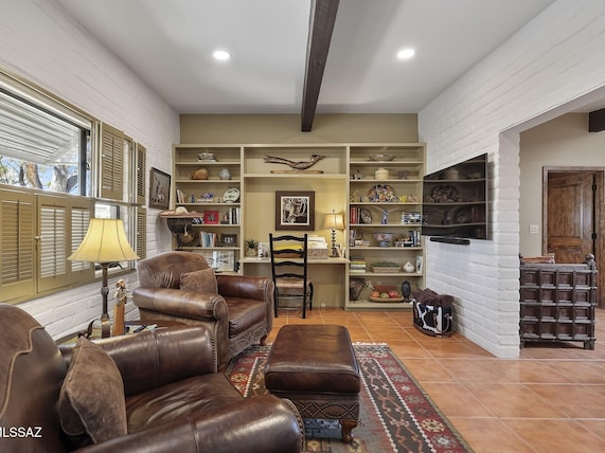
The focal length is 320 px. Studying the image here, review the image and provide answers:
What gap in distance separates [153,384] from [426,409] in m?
1.66

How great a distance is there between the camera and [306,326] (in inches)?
92.1

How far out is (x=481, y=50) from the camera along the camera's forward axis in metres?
2.96

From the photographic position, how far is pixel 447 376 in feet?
8.34

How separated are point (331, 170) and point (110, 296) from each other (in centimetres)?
313

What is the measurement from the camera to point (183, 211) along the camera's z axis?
3880 mm

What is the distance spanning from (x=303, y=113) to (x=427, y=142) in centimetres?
173

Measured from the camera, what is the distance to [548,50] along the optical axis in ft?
7.91

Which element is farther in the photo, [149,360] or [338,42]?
[338,42]

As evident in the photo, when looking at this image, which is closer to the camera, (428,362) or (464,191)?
(428,362)

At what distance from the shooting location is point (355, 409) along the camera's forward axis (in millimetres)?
1699

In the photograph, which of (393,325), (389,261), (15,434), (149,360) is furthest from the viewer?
(389,261)

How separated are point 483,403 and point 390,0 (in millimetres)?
2814

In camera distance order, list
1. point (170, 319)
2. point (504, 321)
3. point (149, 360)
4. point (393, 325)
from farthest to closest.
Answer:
point (393, 325)
point (504, 321)
point (170, 319)
point (149, 360)

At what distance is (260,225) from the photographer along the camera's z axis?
4.57 m

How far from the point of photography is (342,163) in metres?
4.57

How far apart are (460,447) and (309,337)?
0.98 metres

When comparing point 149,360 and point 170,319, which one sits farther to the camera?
point 170,319

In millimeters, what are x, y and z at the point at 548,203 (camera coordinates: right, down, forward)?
(3631, -339, 4884)

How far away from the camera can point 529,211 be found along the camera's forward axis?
4652 mm

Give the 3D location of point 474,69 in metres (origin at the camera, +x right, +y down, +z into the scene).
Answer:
(1.71, -1.58, 3.27)

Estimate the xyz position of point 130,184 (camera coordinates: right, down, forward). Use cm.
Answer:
(-177, -43, 318)

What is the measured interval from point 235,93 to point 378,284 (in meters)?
3.19
